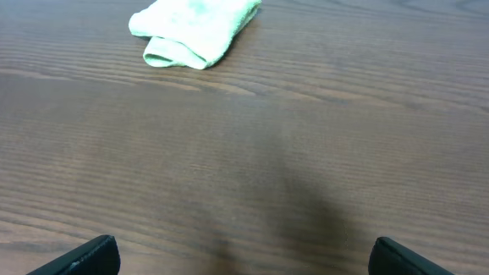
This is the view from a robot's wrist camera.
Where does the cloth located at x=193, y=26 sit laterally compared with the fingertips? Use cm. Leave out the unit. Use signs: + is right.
-6.0
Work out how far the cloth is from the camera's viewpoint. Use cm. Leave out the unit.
33.6
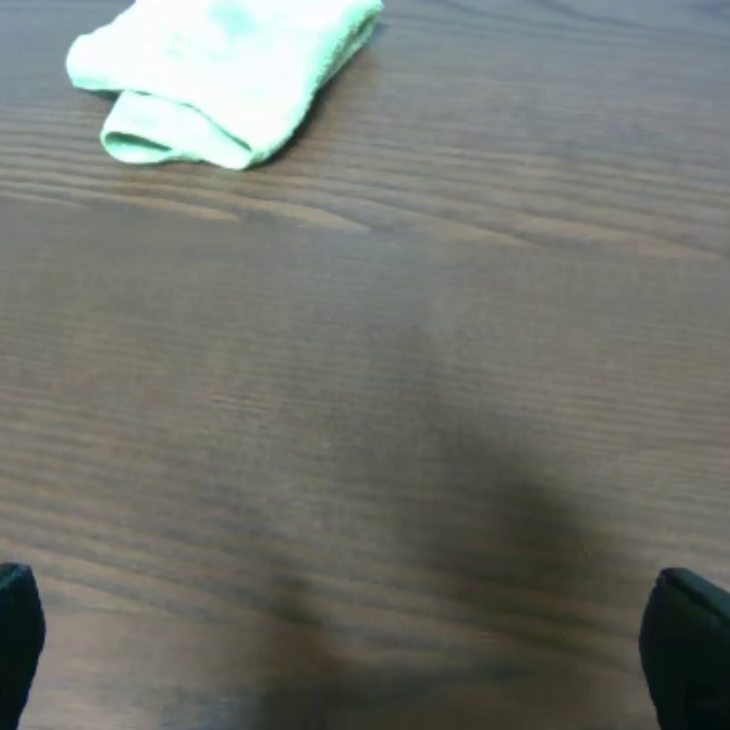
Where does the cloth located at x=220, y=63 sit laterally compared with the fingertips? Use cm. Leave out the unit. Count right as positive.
-6.0
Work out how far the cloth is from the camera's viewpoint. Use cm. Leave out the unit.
33.9
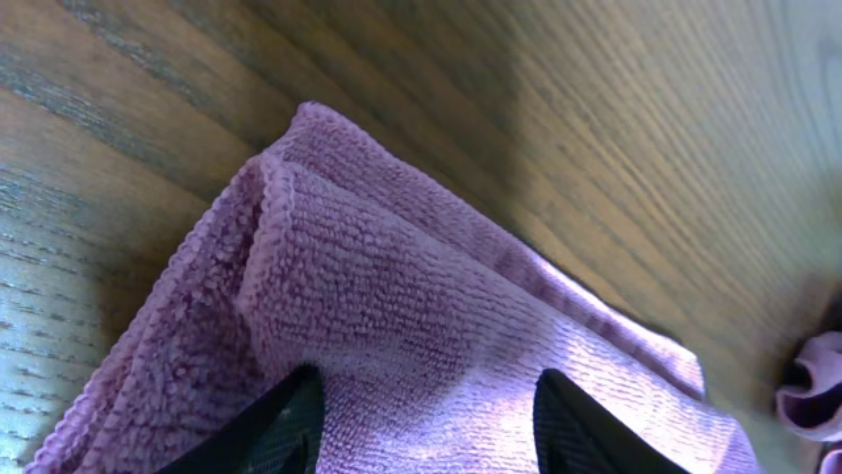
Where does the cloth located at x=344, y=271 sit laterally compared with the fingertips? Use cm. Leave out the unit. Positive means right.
-1.7
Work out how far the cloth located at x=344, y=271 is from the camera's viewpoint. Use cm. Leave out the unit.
9.4
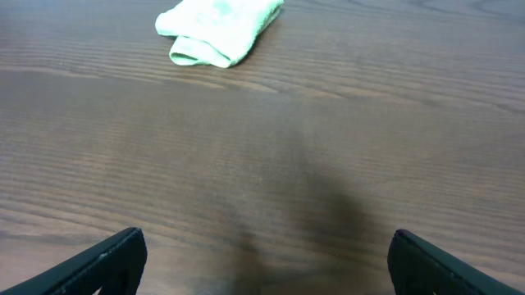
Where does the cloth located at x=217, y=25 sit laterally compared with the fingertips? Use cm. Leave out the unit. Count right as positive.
-6.0
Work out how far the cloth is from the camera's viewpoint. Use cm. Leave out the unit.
33.7
